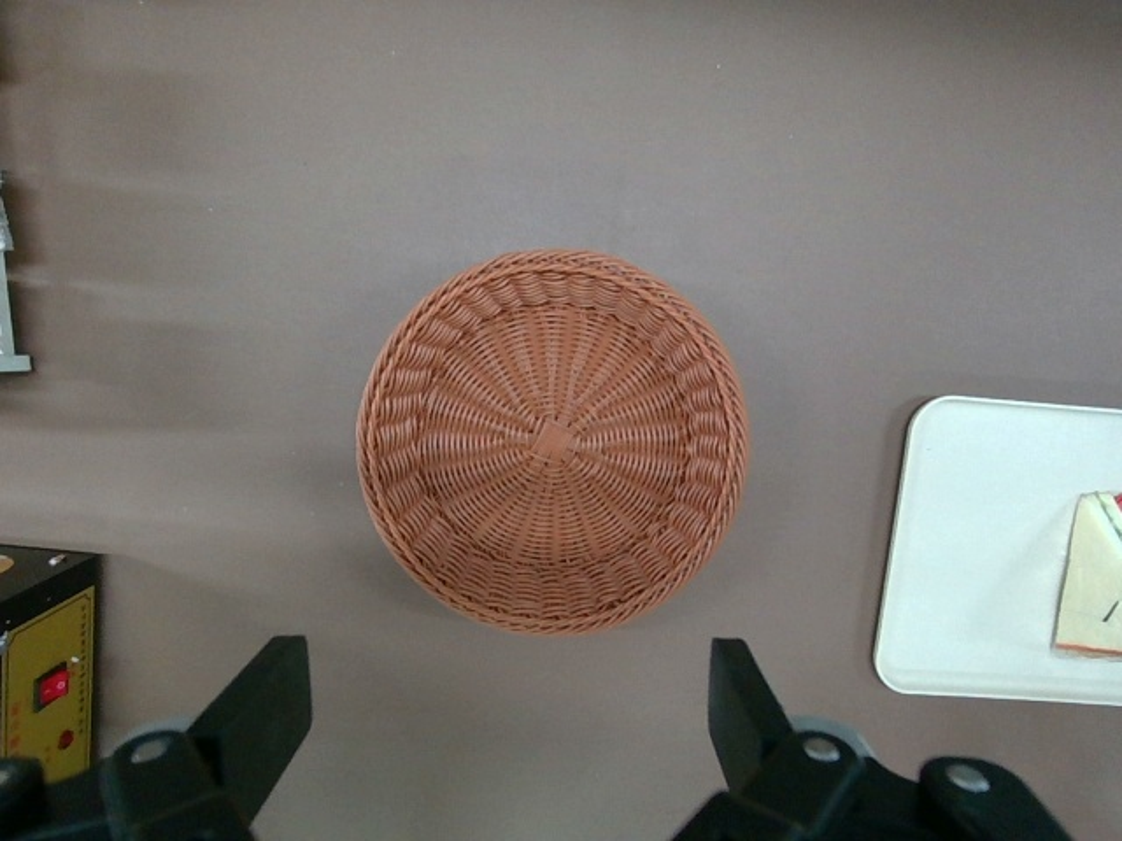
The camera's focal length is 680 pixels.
The basket is approximately 29.0cm in width.
In camera coordinates, the basket has a depth of 55.0cm.
